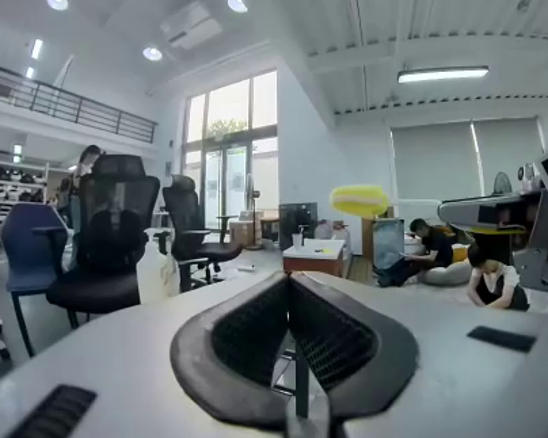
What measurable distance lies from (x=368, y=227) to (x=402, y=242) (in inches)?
27.79

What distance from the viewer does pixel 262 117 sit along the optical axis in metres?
4.593

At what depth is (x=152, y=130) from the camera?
5.740m

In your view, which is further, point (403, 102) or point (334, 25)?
point (403, 102)

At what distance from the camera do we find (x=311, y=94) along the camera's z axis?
2.403 metres

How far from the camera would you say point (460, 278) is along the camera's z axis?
193.8 centimetres

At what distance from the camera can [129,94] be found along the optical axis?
4.706 m

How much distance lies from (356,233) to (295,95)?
126.92 inches

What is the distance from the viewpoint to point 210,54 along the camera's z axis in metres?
4.267

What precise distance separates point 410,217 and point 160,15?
7.227 metres

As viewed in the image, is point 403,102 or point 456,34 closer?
point 456,34

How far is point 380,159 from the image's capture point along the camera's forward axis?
3391mm

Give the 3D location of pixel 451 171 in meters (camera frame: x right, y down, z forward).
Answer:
(3.268, -0.716, 2.950)

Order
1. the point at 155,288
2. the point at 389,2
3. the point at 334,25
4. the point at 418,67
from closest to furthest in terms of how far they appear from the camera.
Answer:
the point at 155,288 < the point at 389,2 < the point at 334,25 < the point at 418,67

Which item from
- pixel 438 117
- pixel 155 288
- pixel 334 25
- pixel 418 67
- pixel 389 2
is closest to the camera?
pixel 155 288

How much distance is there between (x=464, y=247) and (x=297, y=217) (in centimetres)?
261.2

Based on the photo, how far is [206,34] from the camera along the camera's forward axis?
12.014 ft

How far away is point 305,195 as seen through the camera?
13.390 feet

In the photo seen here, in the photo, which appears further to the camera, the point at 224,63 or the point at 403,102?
the point at 224,63

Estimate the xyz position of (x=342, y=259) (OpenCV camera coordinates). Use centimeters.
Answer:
(58.3, 36.5, 174.2)

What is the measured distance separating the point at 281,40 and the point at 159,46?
5212 mm

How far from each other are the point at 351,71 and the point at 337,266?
2428 mm

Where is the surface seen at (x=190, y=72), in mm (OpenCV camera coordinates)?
(-2492, -4044, 4652)
